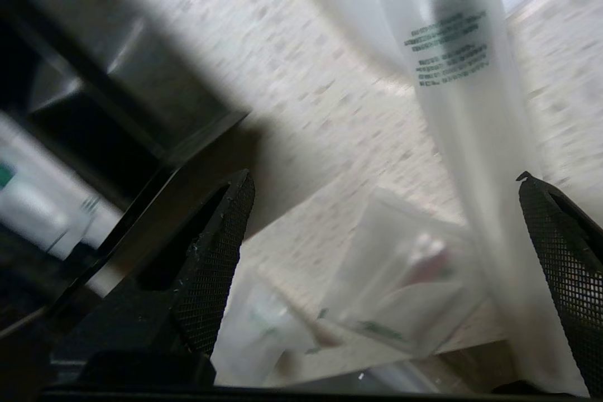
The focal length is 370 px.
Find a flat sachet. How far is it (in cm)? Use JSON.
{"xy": [407, 290], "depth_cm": 18.2}
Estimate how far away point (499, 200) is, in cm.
14.1
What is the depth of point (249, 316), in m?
0.22
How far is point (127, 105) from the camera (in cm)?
17.8
